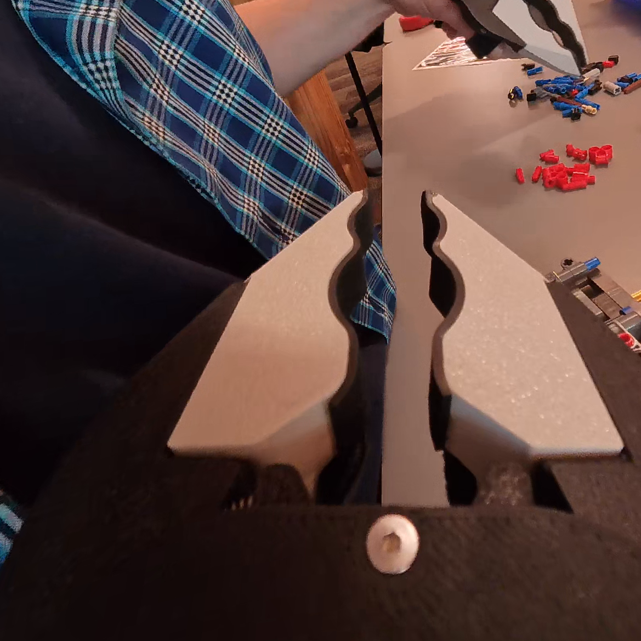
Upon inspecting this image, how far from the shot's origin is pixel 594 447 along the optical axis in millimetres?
62

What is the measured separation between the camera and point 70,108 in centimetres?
17.1

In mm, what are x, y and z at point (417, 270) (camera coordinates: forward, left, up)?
(281, -66, 35)

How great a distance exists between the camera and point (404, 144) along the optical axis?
399 millimetres

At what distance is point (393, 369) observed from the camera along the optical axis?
24.0cm

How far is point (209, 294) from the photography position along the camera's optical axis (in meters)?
0.20

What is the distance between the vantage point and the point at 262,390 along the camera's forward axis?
7.7 cm

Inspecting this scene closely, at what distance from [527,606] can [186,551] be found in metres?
0.04

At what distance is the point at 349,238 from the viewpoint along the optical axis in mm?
106

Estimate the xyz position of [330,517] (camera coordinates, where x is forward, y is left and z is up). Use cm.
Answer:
(5.7, -0.2, -2.2)

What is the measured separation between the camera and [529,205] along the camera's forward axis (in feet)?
0.89

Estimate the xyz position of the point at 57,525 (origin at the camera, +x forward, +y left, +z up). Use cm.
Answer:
(6.7, 3.0, -2.3)

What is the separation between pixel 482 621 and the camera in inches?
1.89
